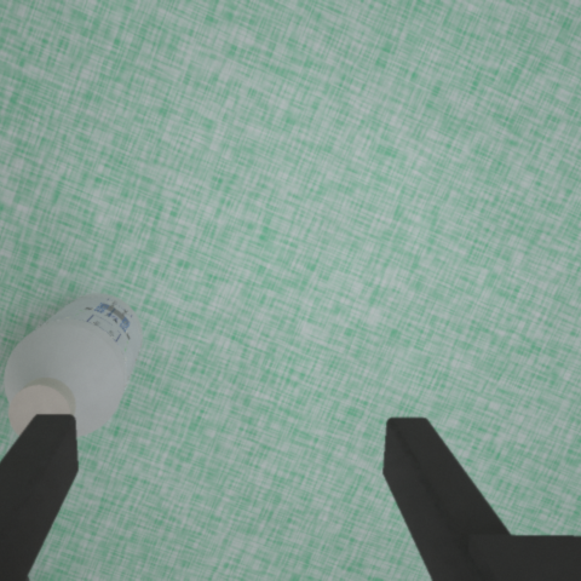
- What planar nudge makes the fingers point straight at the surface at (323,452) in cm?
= 7.6 to the right and 15.5 down
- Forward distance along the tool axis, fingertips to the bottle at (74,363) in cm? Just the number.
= 13.5
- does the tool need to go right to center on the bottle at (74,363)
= No
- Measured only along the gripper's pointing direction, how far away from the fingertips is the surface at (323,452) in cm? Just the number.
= 27.7
